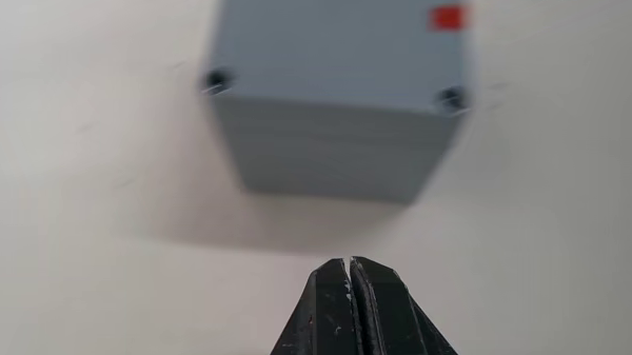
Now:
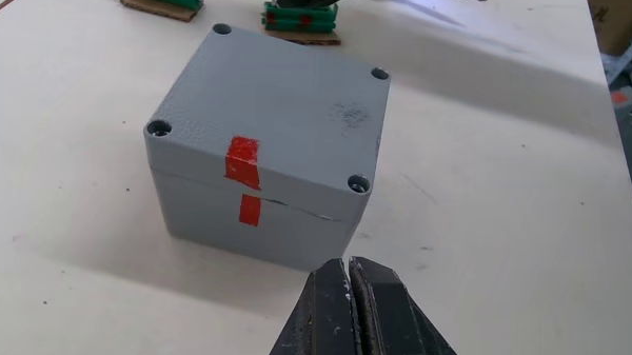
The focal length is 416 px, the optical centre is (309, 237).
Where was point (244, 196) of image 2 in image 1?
moved
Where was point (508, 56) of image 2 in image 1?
out of view
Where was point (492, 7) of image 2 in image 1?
out of view
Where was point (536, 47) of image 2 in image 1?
out of view
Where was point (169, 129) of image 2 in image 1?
moved
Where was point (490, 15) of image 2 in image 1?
out of view
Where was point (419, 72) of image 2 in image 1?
out of view
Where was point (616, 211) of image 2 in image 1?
out of view
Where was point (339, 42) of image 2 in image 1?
out of view
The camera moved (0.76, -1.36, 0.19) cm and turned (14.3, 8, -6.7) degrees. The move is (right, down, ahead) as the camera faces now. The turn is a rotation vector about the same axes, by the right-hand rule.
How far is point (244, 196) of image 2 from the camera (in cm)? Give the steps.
Same point in image 1: it moved, so can't triangulate
Estimated depth ≈ 14.2 cm
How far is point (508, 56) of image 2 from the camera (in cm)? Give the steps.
Same point in image 1: out of view, so can't triangulate
Estimated depth ≈ 30.6 cm
